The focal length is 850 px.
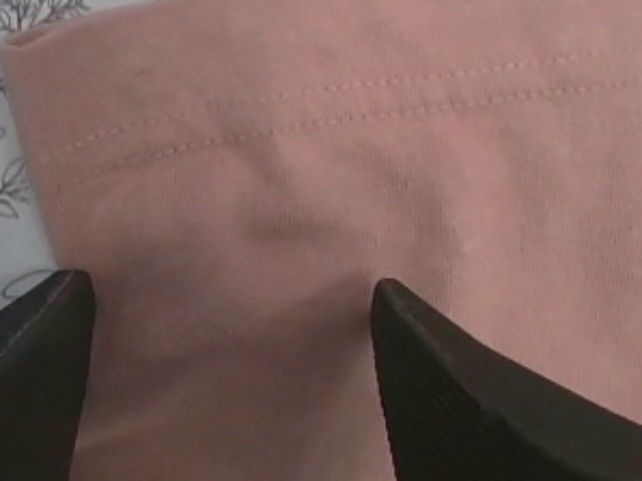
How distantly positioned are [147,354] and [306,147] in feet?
0.151

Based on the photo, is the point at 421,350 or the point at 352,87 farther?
the point at 352,87

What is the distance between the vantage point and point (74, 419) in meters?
0.138

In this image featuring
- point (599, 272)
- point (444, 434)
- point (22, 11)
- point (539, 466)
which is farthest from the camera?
point (599, 272)

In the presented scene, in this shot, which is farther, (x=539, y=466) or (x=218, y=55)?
(x=218, y=55)

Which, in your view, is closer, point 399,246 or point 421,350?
point 421,350

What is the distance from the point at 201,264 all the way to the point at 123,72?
3.6 centimetres

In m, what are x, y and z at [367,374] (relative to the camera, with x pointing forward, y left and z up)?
(0.156, -0.008, -0.024)

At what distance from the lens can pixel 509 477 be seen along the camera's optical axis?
80mm

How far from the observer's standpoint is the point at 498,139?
15.2cm

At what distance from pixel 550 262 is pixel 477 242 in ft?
0.048

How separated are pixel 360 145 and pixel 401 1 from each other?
0.026 meters

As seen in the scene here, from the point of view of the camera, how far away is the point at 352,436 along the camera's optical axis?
0.158m

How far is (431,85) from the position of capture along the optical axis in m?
0.149

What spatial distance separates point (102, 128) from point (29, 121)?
0.52 inches

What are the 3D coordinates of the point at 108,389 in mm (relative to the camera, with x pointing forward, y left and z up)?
(150, 38, -27)

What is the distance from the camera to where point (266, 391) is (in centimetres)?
15.3

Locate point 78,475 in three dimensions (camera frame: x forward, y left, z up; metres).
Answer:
(0.152, 0.044, -0.043)

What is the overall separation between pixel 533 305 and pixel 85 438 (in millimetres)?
85

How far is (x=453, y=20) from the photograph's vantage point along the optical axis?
14.9cm

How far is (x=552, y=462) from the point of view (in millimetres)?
73

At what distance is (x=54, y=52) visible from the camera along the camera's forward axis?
0.141 metres

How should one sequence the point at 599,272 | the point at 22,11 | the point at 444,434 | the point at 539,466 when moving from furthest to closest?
1. the point at 599,272
2. the point at 22,11
3. the point at 444,434
4. the point at 539,466
